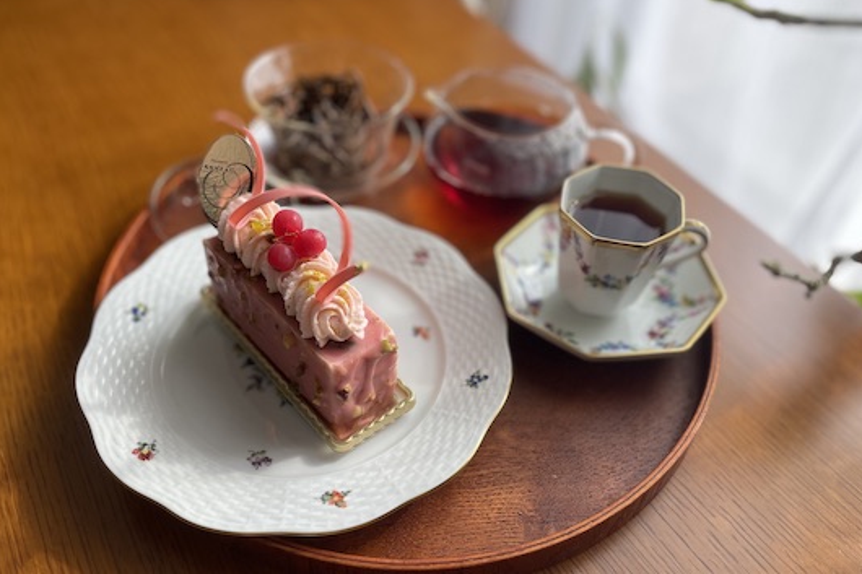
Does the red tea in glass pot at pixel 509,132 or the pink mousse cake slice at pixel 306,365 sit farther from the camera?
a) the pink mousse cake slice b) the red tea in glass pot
b

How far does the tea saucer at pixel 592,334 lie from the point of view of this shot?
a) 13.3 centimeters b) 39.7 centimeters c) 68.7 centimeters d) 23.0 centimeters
c

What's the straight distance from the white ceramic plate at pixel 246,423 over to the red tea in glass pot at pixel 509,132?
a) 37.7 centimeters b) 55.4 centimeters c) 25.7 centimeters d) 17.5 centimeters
c

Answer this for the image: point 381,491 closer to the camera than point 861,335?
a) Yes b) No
a

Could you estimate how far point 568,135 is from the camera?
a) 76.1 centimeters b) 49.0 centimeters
a

